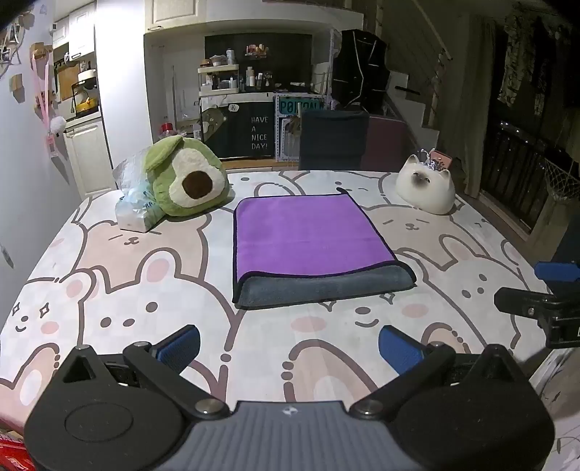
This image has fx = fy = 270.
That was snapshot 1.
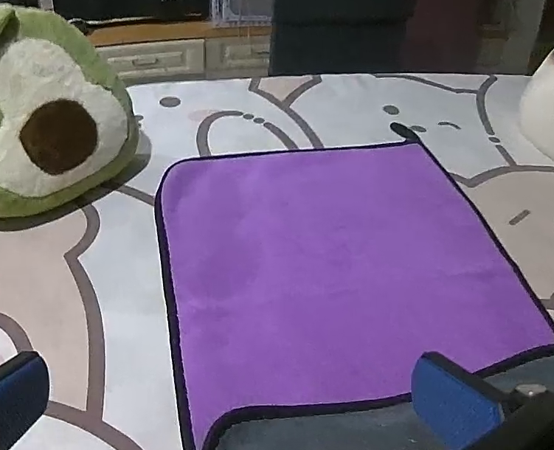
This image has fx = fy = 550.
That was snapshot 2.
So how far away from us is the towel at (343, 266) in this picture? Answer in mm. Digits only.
436
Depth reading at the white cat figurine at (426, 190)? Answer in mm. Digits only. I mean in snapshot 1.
610
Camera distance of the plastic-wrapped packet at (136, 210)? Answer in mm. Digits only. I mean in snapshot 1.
494
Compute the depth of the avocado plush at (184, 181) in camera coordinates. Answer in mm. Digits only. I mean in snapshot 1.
530
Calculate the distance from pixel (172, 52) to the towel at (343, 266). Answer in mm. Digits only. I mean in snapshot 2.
1878
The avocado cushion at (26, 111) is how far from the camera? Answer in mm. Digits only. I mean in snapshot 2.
414
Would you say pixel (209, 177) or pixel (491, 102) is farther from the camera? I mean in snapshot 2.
pixel (491, 102)
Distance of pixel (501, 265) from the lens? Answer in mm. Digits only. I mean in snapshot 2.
452
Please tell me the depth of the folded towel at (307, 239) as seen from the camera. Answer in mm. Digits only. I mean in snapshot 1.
515
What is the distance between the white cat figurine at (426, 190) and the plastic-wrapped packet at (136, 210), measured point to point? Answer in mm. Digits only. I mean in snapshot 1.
683
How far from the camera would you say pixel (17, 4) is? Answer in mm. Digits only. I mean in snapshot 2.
1901
